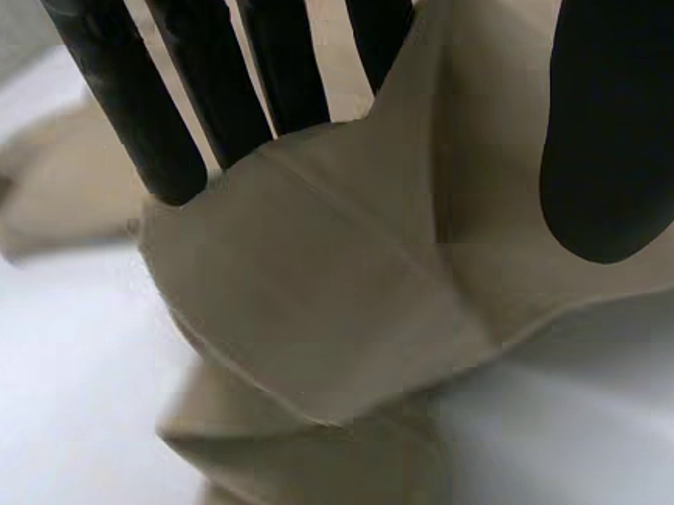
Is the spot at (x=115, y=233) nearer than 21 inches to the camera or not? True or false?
true
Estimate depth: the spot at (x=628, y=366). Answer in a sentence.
The z-distance from the camera to the spot at (x=628, y=366) is 7.3 inches.
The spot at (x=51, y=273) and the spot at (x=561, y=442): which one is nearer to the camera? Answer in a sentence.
In the depth comparison of the spot at (x=51, y=273) and the spot at (x=561, y=442), the closer one is the spot at (x=561, y=442).
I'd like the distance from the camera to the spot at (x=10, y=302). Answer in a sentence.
The camera is separated from the spot at (x=10, y=302) by 13.0 inches.
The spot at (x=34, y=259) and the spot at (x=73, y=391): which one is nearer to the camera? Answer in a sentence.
Of the spot at (x=34, y=259) and the spot at (x=73, y=391), the camera is closer to the spot at (x=73, y=391).
